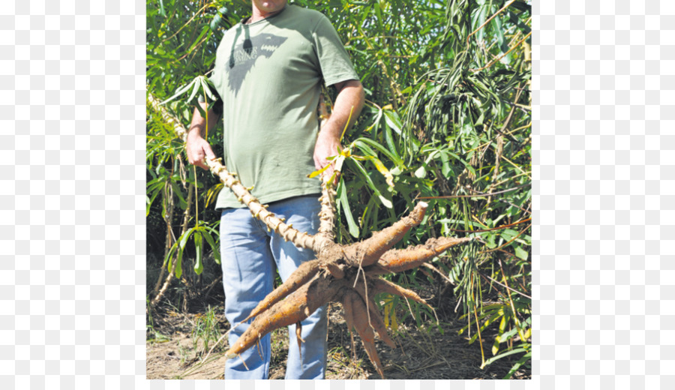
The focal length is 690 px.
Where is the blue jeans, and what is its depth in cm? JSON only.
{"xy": [258, 282], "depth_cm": 255.1}
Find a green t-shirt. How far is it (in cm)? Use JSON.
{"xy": [275, 100], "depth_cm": 239.8}
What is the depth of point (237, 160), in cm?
247.9
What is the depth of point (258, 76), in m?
2.42
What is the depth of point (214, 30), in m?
2.95
